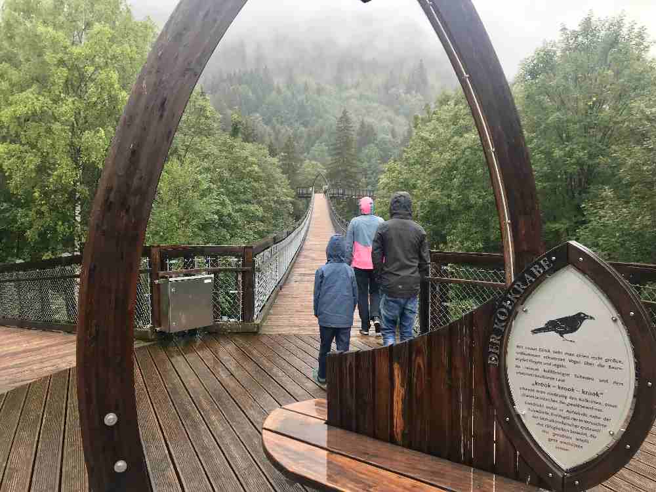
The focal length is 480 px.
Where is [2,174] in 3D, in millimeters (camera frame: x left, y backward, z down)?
(10903, -15953, -2405)

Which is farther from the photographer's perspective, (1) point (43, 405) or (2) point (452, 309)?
(2) point (452, 309)

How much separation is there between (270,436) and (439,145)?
24280 mm

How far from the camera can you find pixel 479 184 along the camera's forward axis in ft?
68.7

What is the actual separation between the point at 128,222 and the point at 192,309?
3357 mm

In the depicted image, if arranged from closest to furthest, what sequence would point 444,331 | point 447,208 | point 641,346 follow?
point 641,346, point 444,331, point 447,208

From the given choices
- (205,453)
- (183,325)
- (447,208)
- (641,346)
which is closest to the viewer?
(641,346)

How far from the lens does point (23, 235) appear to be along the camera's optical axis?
664 inches

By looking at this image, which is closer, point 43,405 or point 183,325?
point 43,405

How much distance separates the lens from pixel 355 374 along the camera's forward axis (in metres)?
2.20

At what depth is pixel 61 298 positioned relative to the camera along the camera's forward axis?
315 inches

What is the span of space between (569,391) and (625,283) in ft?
1.29

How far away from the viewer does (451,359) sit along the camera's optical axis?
1.84m

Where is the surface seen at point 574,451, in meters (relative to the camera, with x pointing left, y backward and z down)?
(-0.81, -1.57, 0.68)

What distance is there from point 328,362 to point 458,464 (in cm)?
75

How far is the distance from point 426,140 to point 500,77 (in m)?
25.1

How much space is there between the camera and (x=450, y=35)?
208cm

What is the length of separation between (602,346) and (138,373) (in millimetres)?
3587

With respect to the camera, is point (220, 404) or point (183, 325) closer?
point (220, 404)

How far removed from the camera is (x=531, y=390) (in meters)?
1.63

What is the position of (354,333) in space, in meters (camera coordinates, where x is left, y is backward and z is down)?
(-0.30, -5.37, 0.99)

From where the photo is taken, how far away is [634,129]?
1506 cm

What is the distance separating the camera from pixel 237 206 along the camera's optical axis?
2459cm
